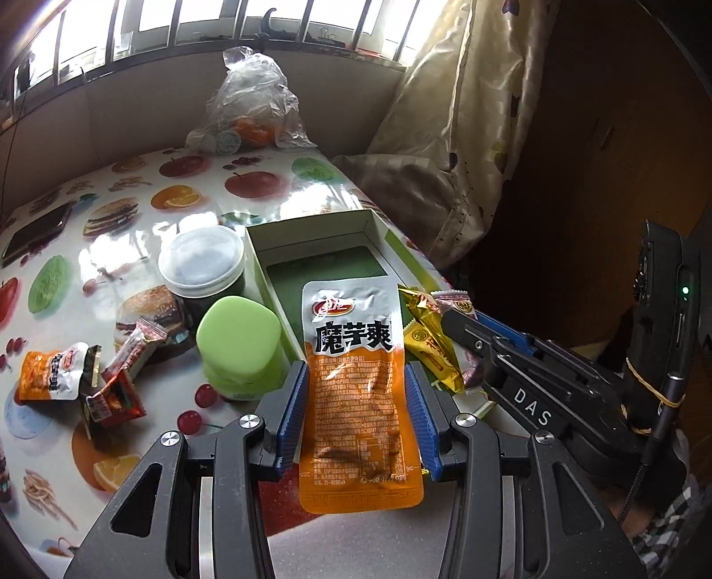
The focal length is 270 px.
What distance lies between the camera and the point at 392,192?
607 millimetres

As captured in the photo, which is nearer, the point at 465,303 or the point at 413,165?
the point at 465,303

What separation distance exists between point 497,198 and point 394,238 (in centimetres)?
45.9

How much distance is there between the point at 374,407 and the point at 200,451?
75 mm

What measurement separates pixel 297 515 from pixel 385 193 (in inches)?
24.65

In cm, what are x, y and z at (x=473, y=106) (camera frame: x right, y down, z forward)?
(27.3, -43.9, 46.6)

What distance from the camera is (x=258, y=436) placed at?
7.3cm

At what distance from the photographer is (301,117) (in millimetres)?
539

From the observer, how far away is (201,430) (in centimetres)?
15.8

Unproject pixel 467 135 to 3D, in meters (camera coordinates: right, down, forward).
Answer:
(0.259, -0.373, 0.502)

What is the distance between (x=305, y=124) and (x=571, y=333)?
3.200 ft

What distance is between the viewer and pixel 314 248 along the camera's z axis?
291 millimetres

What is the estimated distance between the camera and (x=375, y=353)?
13.0cm

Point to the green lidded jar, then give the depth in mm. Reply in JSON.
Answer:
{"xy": [240, 343], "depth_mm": 144}

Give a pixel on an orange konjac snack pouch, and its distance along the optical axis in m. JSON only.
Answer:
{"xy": [356, 396], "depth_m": 0.117}

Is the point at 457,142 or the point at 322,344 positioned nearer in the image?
the point at 322,344

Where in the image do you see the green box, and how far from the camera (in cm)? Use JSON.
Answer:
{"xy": [321, 232], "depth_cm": 29.5}

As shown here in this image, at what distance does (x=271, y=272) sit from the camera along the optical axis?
257mm

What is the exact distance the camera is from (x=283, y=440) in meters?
0.073
